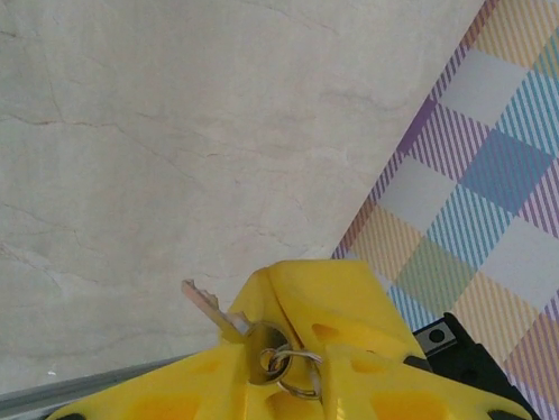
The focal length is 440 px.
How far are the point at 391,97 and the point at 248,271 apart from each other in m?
0.267

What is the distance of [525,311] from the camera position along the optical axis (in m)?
0.562

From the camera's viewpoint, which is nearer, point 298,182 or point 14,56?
point 14,56

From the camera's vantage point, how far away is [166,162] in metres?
0.349

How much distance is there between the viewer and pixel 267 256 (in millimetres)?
526

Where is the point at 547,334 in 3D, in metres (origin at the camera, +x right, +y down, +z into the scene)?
(0.334, 0.155, 0.547)

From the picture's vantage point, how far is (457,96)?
63.5cm

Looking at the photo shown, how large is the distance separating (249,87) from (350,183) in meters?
0.245

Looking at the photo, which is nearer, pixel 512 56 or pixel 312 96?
pixel 312 96

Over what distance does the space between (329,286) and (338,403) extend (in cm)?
3.9

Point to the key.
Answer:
[207, 307]

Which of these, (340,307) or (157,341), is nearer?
(340,307)

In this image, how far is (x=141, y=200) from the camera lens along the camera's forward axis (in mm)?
352

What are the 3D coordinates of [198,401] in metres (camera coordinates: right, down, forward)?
(-0.013, 0.030, 0.070)

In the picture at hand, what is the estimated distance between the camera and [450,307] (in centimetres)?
61.7

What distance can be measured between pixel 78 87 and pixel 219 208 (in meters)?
0.181

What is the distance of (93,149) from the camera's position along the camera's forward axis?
0.983ft

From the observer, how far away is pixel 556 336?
1.776 feet
